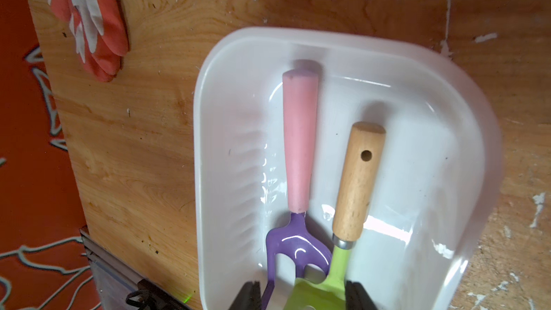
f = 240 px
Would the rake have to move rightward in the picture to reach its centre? no
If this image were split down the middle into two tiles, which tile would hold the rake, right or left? right
